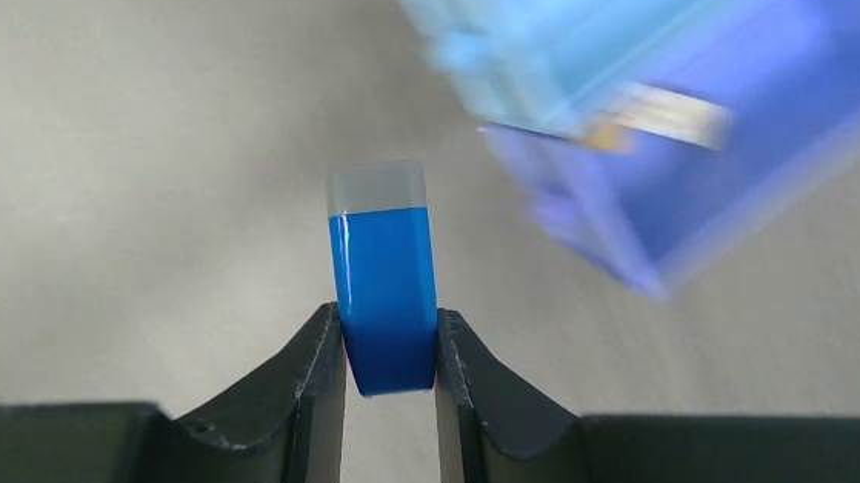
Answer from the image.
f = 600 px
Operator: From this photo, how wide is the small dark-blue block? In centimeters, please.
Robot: 2 centimeters
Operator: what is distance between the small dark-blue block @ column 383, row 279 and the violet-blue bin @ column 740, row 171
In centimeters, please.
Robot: 20 centimeters
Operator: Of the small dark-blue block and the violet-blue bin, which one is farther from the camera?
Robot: the violet-blue bin
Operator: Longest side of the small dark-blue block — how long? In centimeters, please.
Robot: 5 centimeters
